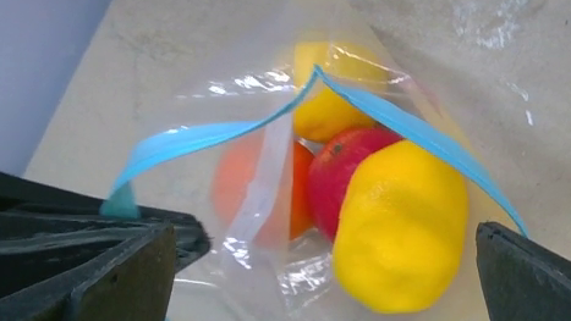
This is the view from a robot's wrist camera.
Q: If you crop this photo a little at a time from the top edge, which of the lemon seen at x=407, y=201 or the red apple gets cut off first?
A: The red apple.
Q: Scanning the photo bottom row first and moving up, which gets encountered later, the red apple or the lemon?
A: The red apple.
